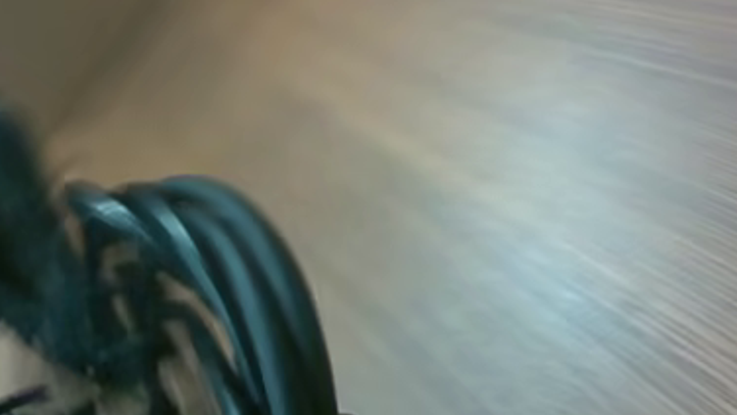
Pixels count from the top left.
Depth comparison between the spot at (396, 14) and the spot at (496, 312): which is farther?
The spot at (396, 14).
Which is the more faraway one, the spot at (714, 226) or the spot at (232, 261)?
The spot at (714, 226).
The spot at (267, 316) and the spot at (592, 67): how much farther off is the second one? Answer in inches. No need to be exact.
10 in.
